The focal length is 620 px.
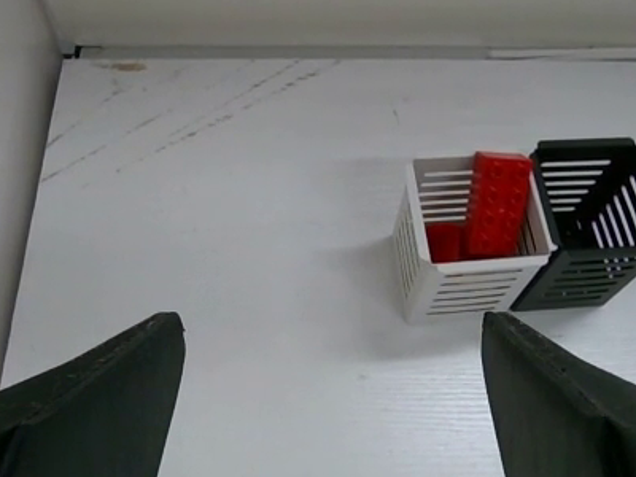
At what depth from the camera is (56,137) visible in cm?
53.0

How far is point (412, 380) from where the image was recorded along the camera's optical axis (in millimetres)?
437

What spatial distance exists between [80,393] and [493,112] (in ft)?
1.688

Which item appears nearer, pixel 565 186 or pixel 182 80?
pixel 565 186

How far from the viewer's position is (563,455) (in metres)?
0.088

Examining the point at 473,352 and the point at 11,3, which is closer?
the point at 473,352

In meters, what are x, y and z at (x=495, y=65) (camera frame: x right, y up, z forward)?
(0.167, 0.162, 0.579)

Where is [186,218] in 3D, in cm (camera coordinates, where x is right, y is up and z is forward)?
(-10.2, 1.5, 49.6)

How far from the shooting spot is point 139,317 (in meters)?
0.457

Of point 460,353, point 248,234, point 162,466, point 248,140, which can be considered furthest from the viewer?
point 248,140

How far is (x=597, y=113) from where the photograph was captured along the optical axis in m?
0.555

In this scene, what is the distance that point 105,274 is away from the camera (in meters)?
0.472

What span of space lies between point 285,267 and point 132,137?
0.580 ft

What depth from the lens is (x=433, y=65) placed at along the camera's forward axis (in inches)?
22.72

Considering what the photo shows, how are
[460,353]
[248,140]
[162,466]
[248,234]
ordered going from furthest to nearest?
[248,140] → [248,234] → [460,353] → [162,466]

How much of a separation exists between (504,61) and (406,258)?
254mm

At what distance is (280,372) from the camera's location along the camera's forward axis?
1.440 feet

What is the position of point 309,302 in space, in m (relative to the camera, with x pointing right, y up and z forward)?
(-0.006, -0.048, 0.464)

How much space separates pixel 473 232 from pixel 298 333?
146 mm

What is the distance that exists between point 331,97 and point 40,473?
1.639ft

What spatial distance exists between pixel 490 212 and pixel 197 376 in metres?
0.229

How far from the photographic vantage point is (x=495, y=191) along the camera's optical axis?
387 millimetres
